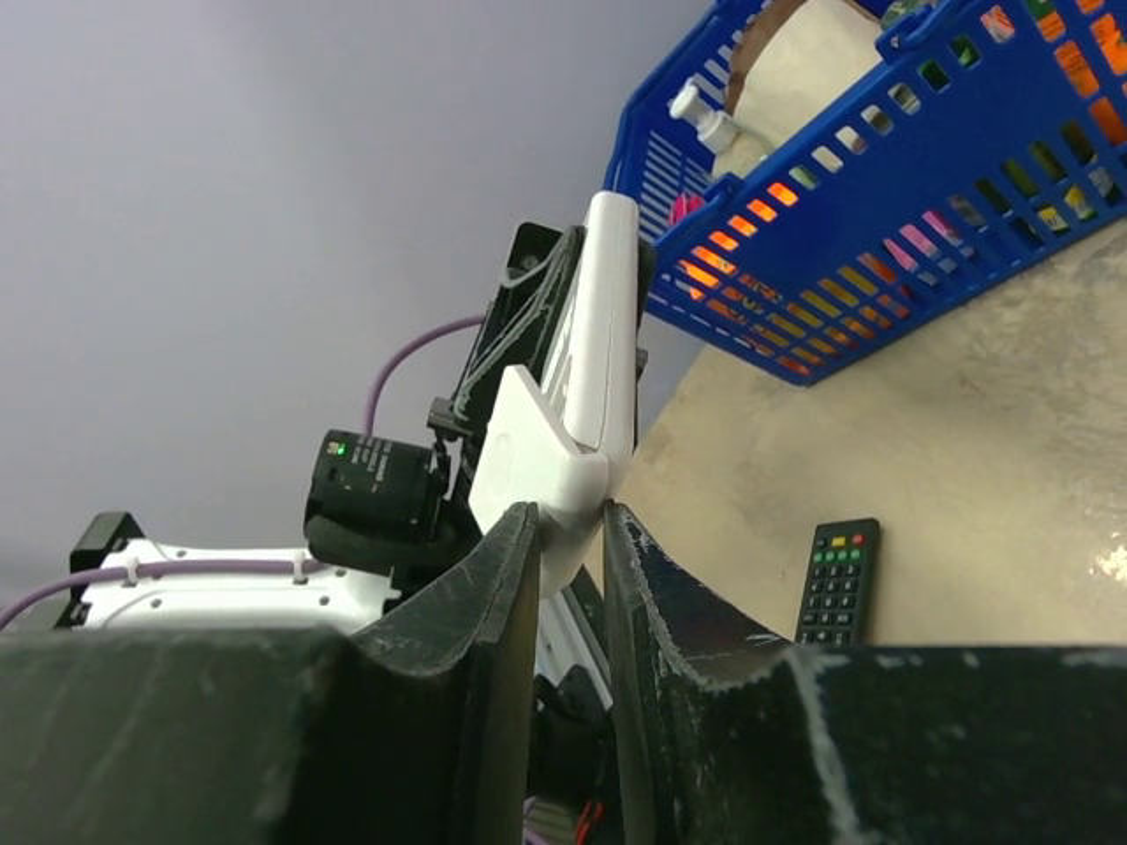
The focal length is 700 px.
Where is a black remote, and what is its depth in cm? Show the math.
Location: (842, 555)
Edge pixels: (807, 576), (870, 586)
Size in the image = sqrt((870 - 807)^2 + (586 - 576)^2) = 64 px
Real size ≈ 4.3 cm
Depth = focal length * real size / size in the image = 700 * 4.3 / 64 = 47.0 cm
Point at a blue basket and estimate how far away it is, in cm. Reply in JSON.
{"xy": [988, 166], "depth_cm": 38.9}
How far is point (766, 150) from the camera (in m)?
0.555
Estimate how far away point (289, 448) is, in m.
0.695
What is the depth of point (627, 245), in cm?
20.3
